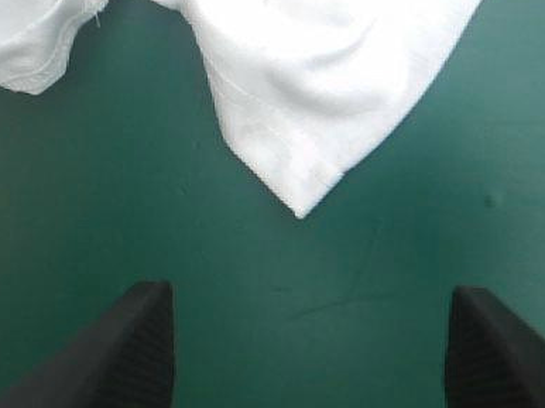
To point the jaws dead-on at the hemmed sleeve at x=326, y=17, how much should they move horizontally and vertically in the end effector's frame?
6 mm right and 35 mm up.

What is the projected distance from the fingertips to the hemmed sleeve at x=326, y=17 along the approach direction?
120 mm.

